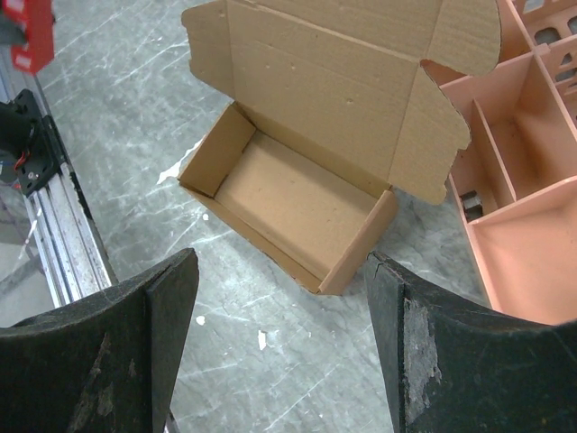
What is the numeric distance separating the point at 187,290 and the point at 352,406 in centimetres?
20.5

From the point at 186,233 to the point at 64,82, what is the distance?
384mm

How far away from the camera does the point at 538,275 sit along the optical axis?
0.233 metres

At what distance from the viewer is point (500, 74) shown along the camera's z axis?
21.9cm

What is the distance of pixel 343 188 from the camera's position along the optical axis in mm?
327

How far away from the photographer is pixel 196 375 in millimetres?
339

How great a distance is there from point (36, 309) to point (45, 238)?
9.4cm

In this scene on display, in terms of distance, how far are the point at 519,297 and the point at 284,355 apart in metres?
0.189

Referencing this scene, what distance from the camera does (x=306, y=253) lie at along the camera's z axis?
324 millimetres

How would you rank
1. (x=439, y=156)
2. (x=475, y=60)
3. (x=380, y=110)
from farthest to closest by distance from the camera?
(x=380, y=110), (x=439, y=156), (x=475, y=60)

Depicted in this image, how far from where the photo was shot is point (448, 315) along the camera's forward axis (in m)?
0.077

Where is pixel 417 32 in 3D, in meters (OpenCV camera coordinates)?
(0.065, -0.096, 0.186)

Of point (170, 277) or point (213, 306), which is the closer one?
point (170, 277)

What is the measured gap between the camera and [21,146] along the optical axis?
0.522 m

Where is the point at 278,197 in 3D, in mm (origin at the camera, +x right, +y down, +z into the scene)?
(-17, -17, 352)

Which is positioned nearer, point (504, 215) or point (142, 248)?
point (504, 215)

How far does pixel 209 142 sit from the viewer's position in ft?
1.123

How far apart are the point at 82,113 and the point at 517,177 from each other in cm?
56.0

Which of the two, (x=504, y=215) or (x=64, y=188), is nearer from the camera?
(x=504, y=215)

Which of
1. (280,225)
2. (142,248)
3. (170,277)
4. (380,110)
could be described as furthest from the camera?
(142,248)

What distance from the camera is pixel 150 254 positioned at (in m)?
0.399

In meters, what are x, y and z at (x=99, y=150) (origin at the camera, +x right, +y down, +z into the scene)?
(-0.269, -0.087, 0.483)

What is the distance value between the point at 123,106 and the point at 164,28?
0.125 m
